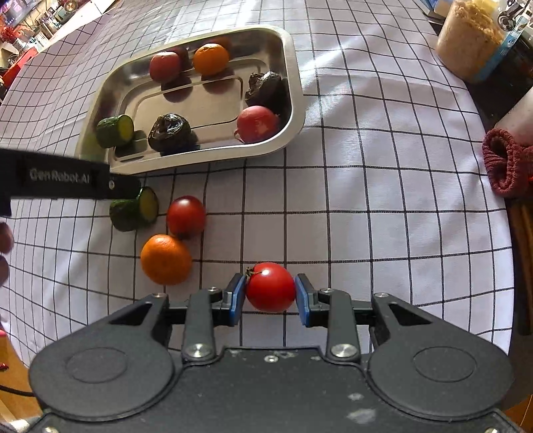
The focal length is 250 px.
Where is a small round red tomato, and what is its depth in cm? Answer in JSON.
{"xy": [270, 290], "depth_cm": 12.7}
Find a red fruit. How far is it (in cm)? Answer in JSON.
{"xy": [258, 124], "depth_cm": 19.6}
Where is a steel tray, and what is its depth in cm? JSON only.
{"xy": [212, 106], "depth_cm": 24.3}
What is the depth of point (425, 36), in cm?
24.7
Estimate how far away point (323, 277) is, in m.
0.19
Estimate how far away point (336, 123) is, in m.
0.22
